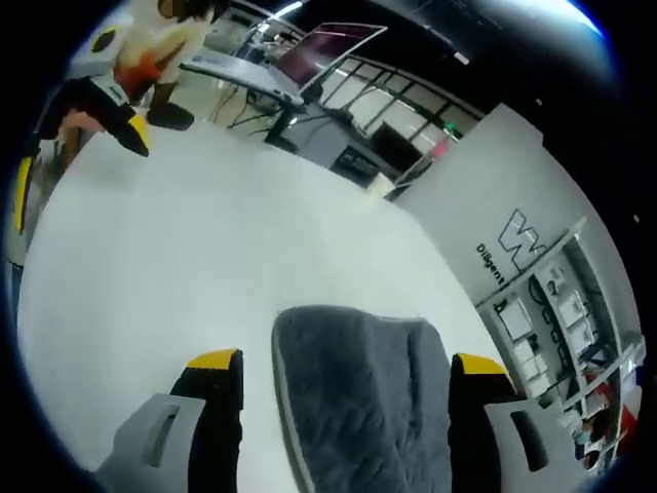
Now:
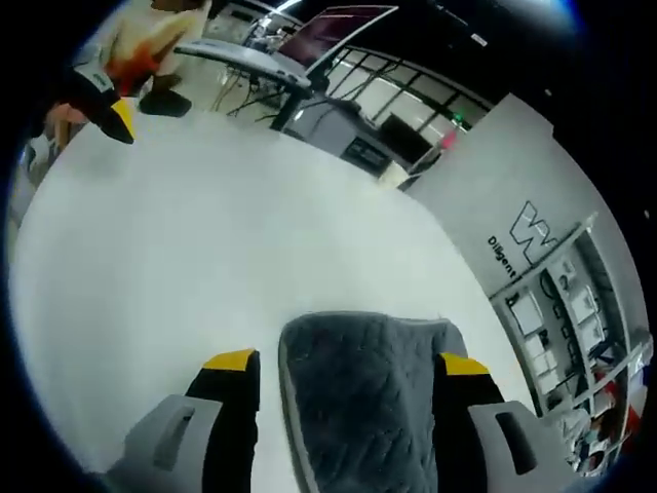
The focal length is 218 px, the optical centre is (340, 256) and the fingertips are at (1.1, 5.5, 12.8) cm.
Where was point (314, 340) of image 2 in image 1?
[300, 331]
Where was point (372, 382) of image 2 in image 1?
[352, 372]
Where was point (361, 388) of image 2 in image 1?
[344, 377]
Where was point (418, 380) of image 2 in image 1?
[393, 370]
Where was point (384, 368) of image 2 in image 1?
[363, 359]
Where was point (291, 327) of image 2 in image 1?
[282, 317]
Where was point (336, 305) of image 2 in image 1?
[321, 300]
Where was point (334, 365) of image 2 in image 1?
[319, 353]
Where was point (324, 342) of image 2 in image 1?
[310, 333]
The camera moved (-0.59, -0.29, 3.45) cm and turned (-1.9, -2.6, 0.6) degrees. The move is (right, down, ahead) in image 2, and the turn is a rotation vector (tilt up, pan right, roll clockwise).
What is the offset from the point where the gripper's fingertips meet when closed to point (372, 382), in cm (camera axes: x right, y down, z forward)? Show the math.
Same point in image 1: (352, 372)
Lens distortion: too large to triangulate
Estimated depth ≈ 14.2 cm
Right of the camera ≈ 2.3 cm
Down from the camera ≈ 9.5 cm
From the fingertips = (right, down, depth) − fingertips = (2.3, 9.5, 14.2) − (1.1, 5.5, 12.8) = (1.2, 4.0, 1.4) cm
If I closed now, would that point be between the fingertips? no
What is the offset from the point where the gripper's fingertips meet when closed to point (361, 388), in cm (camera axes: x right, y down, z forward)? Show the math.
Same point in image 1: (344, 377)
Lens distortion: too large to triangulate
Estimated depth ≈ 13.7 cm
Right of the camera ≈ 1.5 cm
Down from the camera ≈ 9.7 cm
From the fingertips = (right, down, depth) − fingertips = (1.5, 9.7, 13.7) − (1.1, 5.5, 12.8) = (0.4, 4.2, 0.9) cm
If I closed now, would that point be between the fingertips? no
